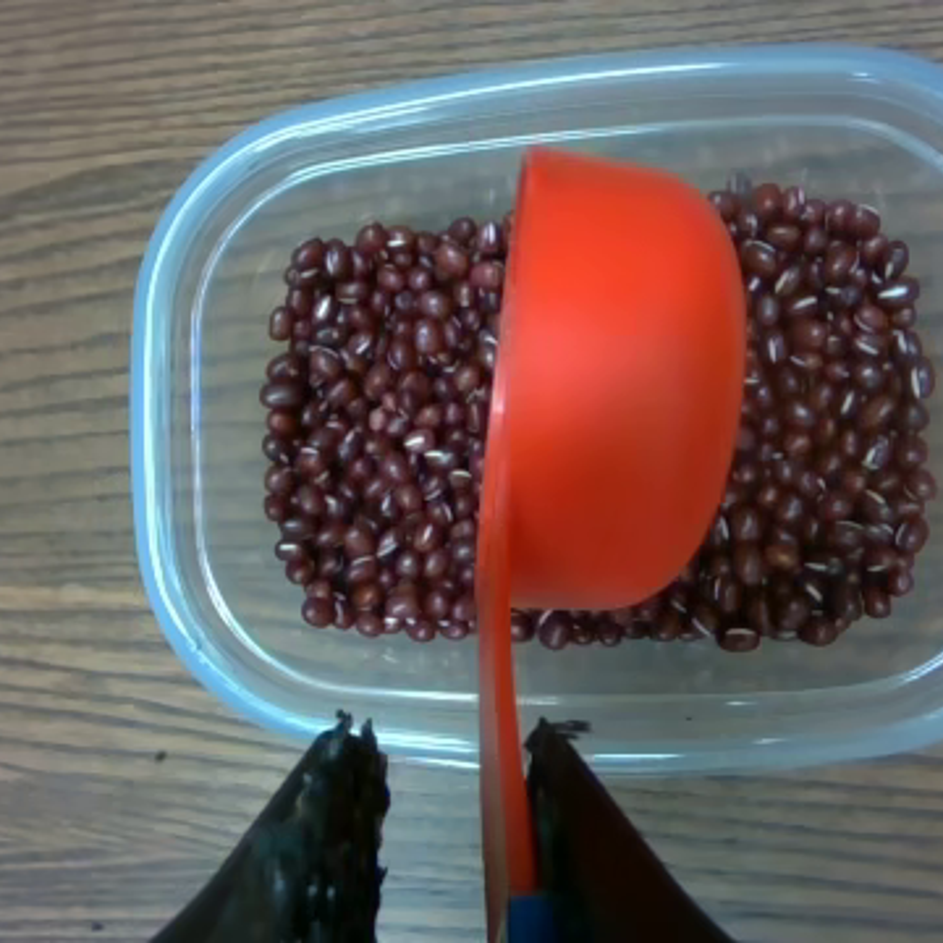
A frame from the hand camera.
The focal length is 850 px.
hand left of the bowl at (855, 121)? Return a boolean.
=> True
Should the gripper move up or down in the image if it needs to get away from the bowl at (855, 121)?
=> down
